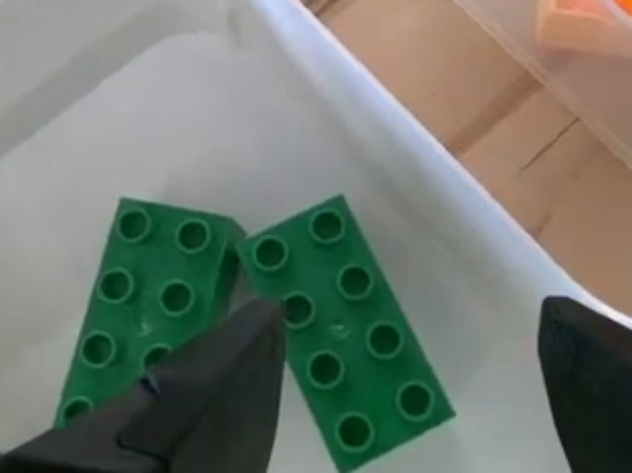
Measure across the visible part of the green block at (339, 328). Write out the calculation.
Physical size ≈ 6.3 cm
Edges: (287, 221), (398, 446)
Apparent size = √((398 − 287)² + (446 − 221)²) = 251 px
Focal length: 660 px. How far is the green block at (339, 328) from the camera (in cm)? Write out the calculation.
Depth = focal length × physical size / apparent size = 660 × 6.3 / 251 = 16.6 cm
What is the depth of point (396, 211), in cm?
19.9
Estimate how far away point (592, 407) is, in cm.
8.8
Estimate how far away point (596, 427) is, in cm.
8.7
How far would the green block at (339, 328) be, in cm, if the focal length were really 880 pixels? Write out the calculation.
Depth = focal length × physical size / apparent size = 880 × 6.3 / 251 = 22.1 cm
